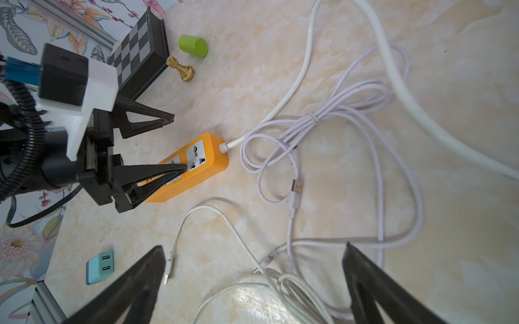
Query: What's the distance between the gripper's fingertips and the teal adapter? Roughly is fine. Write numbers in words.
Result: Four hundred millimetres
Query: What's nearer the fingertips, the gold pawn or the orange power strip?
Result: The orange power strip
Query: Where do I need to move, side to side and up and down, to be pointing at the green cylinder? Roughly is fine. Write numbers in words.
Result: Left by one hundred nine millimetres and up by one hundred six millimetres
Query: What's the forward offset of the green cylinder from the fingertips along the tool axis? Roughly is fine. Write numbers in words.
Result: Three hundred five millimetres
